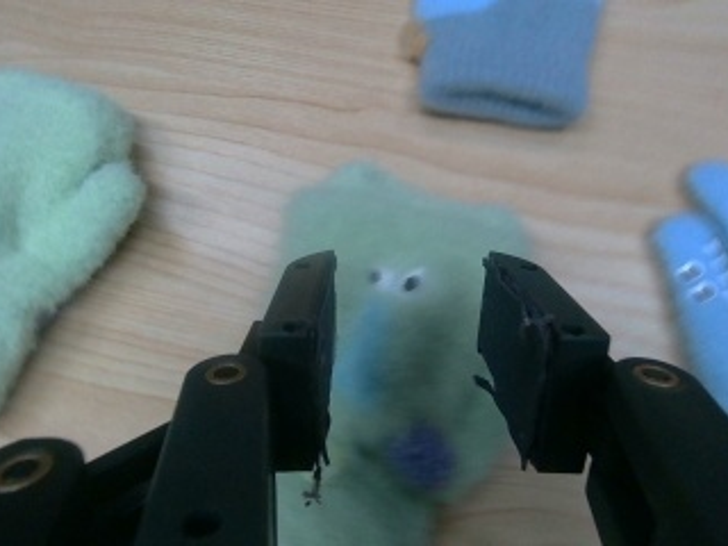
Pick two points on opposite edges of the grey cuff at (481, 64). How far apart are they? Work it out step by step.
Actual size: about 6.0 cm
Edge pixels: (419, 64), (590, 64)
Size in pixels = 590 - 419 = 171 px
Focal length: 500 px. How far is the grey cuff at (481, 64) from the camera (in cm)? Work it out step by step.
Depth = focal length * actual size / size in pixels = 500 * 6.0 / 171 = 17.5 cm
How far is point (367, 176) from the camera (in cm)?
17.0
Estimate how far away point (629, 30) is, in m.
0.20
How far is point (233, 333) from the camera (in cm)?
15.0
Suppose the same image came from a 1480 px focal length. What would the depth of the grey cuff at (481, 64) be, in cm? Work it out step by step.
Depth = focal length * actual size / size in pixels = 1480 * 6.0 / 171 = 51.9 cm
